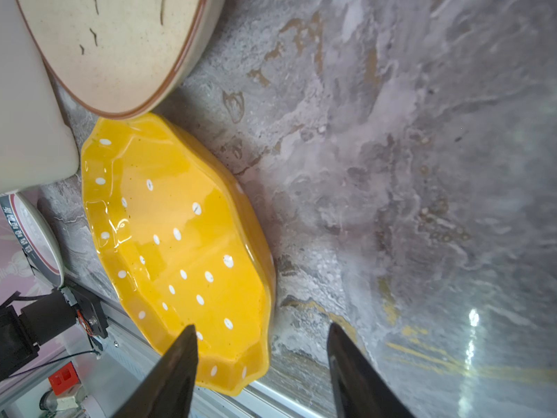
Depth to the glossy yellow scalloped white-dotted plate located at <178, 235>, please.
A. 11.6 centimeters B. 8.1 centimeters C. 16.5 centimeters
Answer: C. 16.5 centimeters
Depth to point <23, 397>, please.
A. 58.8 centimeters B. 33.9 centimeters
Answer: A. 58.8 centimeters
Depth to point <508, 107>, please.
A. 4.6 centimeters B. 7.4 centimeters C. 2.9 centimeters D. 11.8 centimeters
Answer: B. 7.4 centimeters
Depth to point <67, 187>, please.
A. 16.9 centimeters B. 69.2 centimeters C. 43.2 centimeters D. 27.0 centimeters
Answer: D. 27.0 centimeters
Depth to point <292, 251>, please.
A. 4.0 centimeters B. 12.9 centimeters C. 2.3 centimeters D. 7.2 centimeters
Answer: B. 12.9 centimeters
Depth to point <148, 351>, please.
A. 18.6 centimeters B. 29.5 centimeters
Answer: B. 29.5 centimeters
